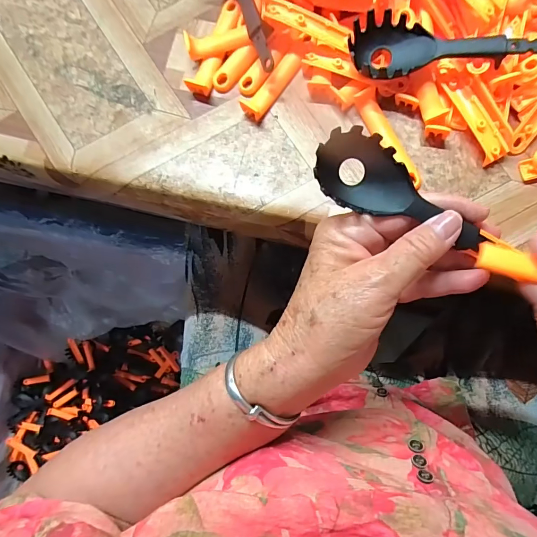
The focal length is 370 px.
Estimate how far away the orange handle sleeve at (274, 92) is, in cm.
26.3
